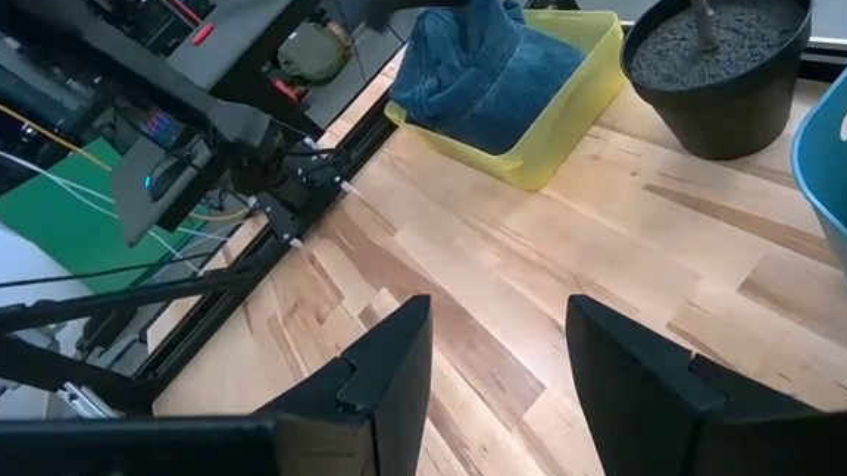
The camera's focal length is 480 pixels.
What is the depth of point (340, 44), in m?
3.33
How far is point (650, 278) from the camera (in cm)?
36.0
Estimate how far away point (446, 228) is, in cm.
52.4
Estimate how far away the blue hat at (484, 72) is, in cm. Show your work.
Physical size ≈ 16.1 cm
Opposite edges: (416, 18), (538, 115)
Apparent size = √((538 − 416)² + (115 − 18)²) = 156 px
Distance = focal length × physical size ÷ apparent size = 480 × 16.1 ÷ 156 = 49.5 cm
